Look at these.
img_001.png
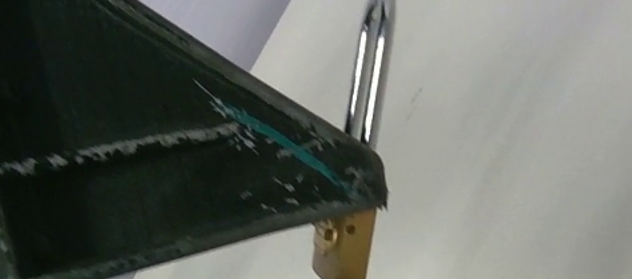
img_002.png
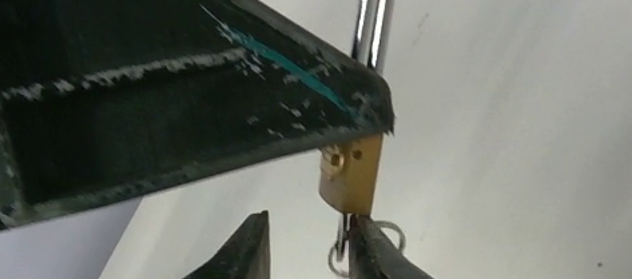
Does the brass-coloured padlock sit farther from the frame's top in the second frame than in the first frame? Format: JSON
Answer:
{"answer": "no"}
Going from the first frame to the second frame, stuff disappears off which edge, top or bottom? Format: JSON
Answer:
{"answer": "top"}
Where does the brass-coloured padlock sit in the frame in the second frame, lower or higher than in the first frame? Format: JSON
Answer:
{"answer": "higher"}
